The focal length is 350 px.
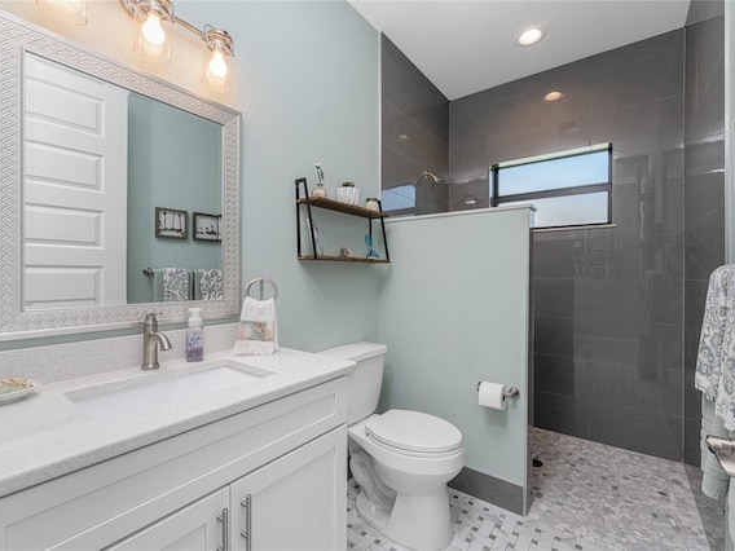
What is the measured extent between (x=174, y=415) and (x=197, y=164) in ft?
3.07

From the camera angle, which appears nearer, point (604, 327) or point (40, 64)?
point (40, 64)

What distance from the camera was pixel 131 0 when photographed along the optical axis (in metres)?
1.13

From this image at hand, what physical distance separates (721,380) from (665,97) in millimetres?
1991

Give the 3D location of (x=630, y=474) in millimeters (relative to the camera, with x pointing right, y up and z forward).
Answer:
(1563, -1176, 1983)

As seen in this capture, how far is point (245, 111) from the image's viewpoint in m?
1.48

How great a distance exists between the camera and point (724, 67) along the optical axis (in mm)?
1375

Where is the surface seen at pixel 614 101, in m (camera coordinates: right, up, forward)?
(1.71, 1.21, 2.33)

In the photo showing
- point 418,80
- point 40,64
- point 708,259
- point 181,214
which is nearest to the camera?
point 40,64

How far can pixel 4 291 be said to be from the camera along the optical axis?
946 millimetres

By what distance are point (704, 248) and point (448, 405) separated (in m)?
1.54

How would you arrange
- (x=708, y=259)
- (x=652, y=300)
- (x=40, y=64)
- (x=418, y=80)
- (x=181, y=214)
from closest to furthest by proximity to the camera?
1. (x=40, y=64)
2. (x=181, y=214)
3. (x=708, y=259)
4. (x=652, y=300)
5. (x=418, y=80)

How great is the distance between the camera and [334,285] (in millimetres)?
1908

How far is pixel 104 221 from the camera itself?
1.12 meters

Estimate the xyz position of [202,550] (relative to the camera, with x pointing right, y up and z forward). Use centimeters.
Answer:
(-37, -62, 81)

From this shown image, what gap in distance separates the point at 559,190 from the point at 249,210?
2.28 meters

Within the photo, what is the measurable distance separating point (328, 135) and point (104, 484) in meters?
1.67

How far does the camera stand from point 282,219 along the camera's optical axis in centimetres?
163

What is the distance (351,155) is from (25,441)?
1.76 meters

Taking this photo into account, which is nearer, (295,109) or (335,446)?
(335,446)

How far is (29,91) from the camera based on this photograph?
986 millimetres

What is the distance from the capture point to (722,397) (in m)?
1.05

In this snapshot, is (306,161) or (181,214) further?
(306,161)
